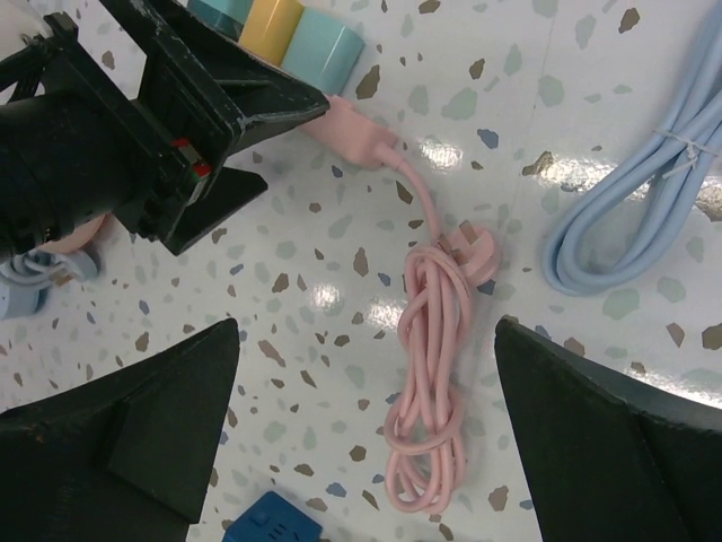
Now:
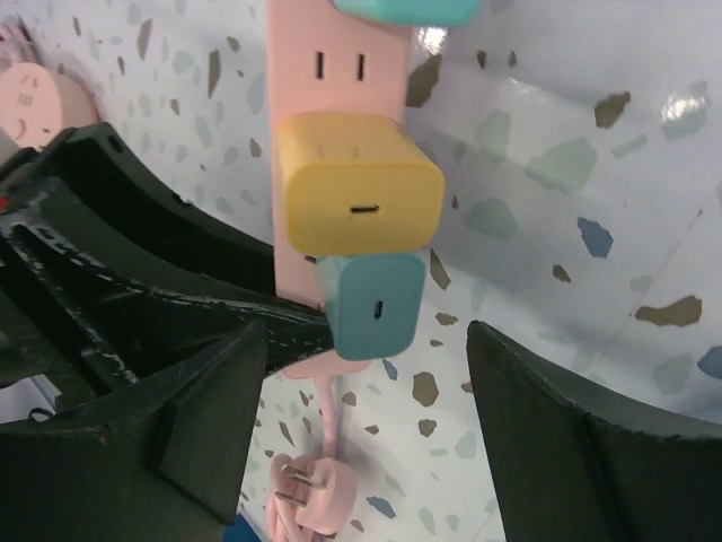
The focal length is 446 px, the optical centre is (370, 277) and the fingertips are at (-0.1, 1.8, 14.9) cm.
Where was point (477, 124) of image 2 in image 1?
[408, 96]
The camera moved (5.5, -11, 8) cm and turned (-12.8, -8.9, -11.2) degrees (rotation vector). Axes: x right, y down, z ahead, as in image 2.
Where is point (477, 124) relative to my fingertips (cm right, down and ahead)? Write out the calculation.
In image 1: (408, 96)
Lens distortion: small
With the camera's turn undone = (408, 96) rotated by (12.8, 8.9, 11.2) degrees = (540, -22)
Parallax in y = -22 - 124 = -146 px
Pixels from centre = -22 - 277 = -299 px
Depth = (focal length · move down - pixels from centre · move ahead) / parallax = (446 · (-11) - (-299) · 8) / (-146) = (-4906 - (-2392)) / (-146) = -2514 / (-146) = 17.2 cm
Right of the camera = (x - centre x) · depth / focal length = (477 - 370) · 17.2 / 446 = 4.1 cm
Down from the camera = (y - centre y) · depth / focal length = (124 - 277) · 17.2 / 446 = -5.9 cm
Offset = (right, down, depth) - fingertips = (4.1, -5.9, 17.2) - (-0.1, 1.8, 14.9) = (4.2, -7.7, 2.3) cm
Would the fingertips close on that exact spot? no
